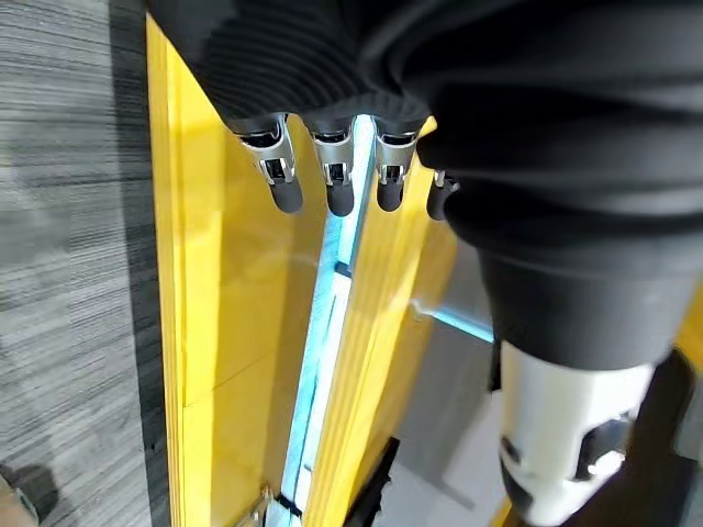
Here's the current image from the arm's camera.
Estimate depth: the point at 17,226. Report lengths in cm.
I'd estimate 55.6cm.

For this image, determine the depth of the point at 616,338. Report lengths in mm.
Around 59mm.

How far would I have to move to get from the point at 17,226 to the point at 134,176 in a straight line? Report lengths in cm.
About 21.2cm.

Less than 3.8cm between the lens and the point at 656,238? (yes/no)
no

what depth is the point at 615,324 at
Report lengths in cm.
I'd estimate 5.8cm.

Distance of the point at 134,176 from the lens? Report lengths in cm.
The point at 134,176 sits about 69.3cm away.

